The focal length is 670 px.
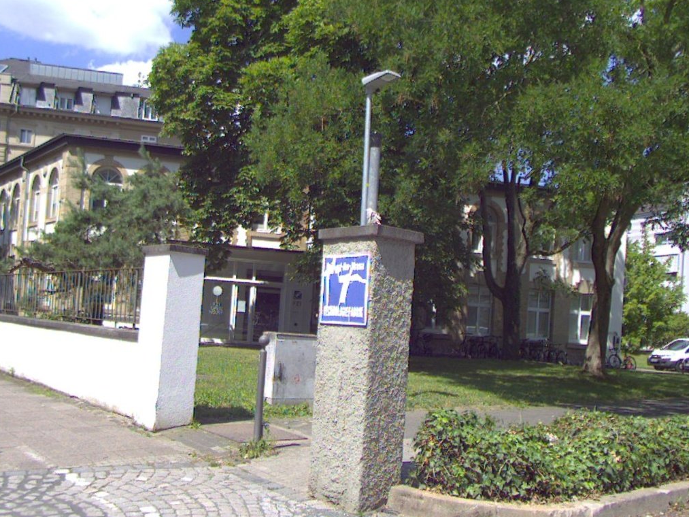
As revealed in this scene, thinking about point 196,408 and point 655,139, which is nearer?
point 196,408

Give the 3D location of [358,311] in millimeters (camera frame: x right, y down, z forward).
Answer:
(86, 364, 4737)

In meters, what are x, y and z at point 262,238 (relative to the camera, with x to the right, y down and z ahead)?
(-3.59, -0.82, 28.70)

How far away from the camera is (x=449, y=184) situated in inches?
440

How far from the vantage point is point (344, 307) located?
15.8 feet

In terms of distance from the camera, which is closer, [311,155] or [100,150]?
[311,155]

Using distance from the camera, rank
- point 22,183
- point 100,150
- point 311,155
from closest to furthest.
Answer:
1. point 311,155
2. point 100,150
3. point 22,183

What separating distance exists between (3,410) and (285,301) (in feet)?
64.3

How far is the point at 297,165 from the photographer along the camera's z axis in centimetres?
1474

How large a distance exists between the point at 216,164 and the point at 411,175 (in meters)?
11.0

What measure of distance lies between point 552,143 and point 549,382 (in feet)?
19.3

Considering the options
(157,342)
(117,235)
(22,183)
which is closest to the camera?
(157,342)

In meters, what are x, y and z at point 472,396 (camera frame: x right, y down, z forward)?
(2.09, 2.20, 11.31)

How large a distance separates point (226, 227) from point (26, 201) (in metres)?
13.0

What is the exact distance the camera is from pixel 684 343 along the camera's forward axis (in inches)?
1531

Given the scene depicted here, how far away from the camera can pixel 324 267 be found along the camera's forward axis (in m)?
5.04

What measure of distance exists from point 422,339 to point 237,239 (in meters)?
8.80

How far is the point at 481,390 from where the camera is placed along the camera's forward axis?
12.0m

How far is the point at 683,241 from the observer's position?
11.0m

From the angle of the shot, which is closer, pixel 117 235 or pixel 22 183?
pixel 117 235

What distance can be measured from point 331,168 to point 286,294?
13.2 meters

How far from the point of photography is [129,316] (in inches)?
312

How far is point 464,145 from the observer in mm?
10481
